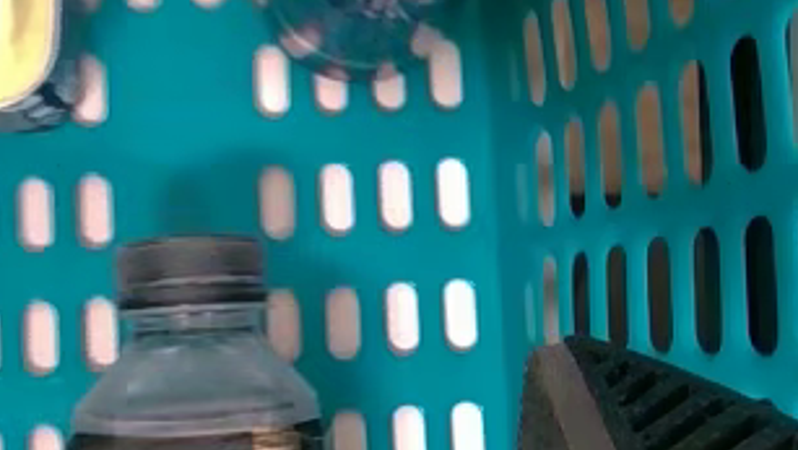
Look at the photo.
With pixel columns counted from the left edge, is the basket at (765, 120)'s column minus the centre column positive or negative?
Answer:
positive
If the black cap at (175, 269) were pushed sideways toward the image's middle, would it go right or left?
Answer:
right
